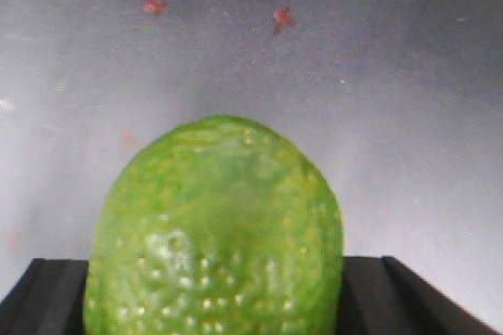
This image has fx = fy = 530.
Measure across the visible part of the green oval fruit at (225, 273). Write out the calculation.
True size ≈ 4.7 cm
Endpoints: (89, 273), (340, 273)
Size in pixels = 340 - 89 = 251 px
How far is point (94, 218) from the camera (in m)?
0.304
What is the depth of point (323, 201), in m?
0.103
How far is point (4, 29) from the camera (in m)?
0.319
